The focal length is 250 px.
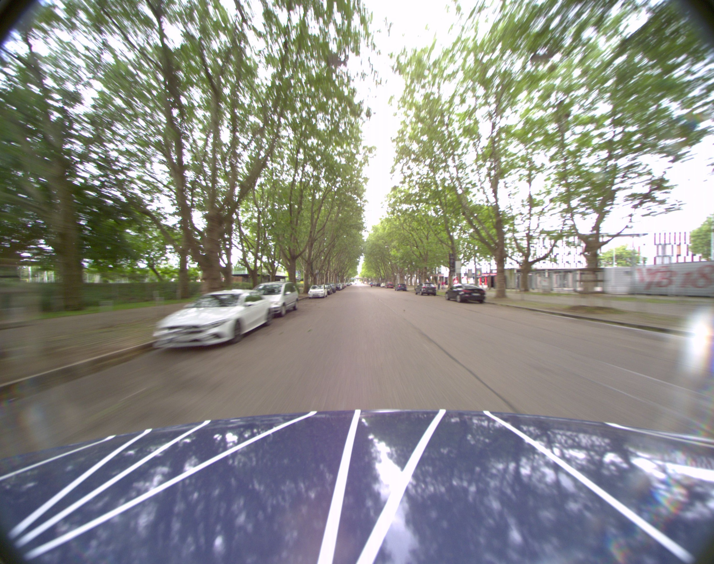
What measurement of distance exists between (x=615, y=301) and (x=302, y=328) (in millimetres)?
20029

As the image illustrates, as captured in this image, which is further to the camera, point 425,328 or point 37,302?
point 37,302

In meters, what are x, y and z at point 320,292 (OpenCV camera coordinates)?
(-3.92, 0.74, 25.98)

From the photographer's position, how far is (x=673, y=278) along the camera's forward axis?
19.3m

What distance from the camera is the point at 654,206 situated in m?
19.5

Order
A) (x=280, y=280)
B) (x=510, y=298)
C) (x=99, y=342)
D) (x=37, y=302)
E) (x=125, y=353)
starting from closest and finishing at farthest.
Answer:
(x=125, y=353) < (x=99, y=342) < (x=37, y=302) < (x=510, y=298) < (x=280, y=280)

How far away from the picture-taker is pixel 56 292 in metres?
14.7

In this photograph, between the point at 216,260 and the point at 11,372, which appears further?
the point at 216,260

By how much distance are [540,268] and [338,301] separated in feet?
114

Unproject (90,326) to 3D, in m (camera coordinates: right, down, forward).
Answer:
(-10.02, 1.55, 9.37)

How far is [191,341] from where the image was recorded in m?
5.88

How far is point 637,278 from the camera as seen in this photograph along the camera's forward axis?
2186cm

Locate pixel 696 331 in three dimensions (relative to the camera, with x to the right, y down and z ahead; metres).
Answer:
(10.51, 1.43, 7.78)

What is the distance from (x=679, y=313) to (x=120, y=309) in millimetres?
27695

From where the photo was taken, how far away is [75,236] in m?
12.3

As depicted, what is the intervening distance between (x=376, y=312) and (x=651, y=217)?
26.2 m

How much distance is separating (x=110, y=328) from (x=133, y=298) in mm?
12411

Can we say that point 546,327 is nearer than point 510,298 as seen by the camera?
Yes

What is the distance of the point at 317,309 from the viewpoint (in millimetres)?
16017

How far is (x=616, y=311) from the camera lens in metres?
11.3

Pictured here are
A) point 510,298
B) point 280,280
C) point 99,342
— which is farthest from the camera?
point 280,280

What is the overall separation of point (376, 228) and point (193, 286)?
44588 mm

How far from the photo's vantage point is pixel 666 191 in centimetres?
1942
